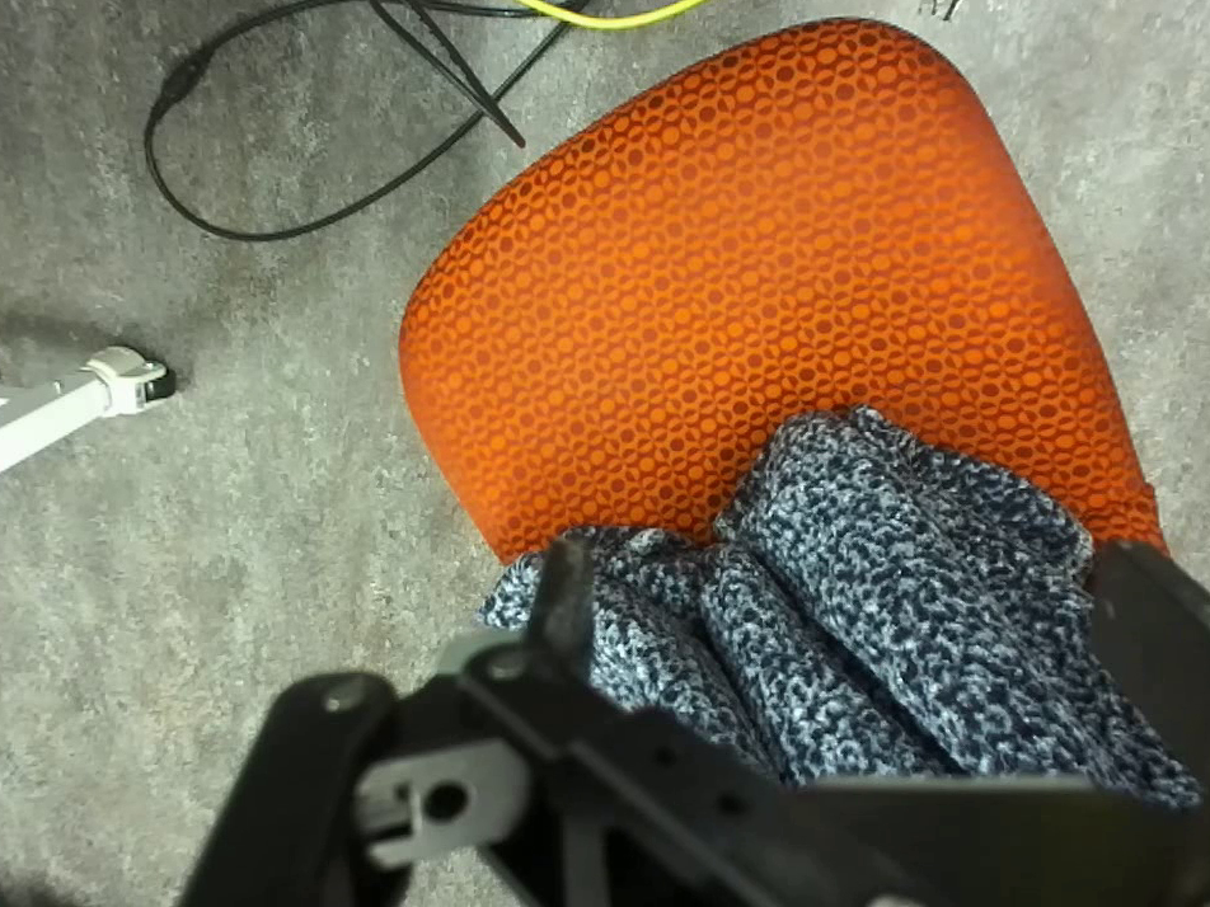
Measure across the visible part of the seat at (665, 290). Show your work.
Actual size ~ 51.7 cm
Opposite edges: (413, 295), (1070, 282)
Size in pixels = sqrt((1070 - 413)**2 + (295 - 282)**2) = 657 px
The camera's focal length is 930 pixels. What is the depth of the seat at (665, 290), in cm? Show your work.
Distance = focal length * actual size / size in pixels = 930 * 51.7 / 657 = 73.2 cm
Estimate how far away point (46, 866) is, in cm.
185.7
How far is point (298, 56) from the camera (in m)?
1.203
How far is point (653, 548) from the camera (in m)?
0.757
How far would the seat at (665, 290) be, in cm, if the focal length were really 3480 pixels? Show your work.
Distance = focal length * actual size / size in pixels = 3480 * 51.7 / 657 = 273.8 cm
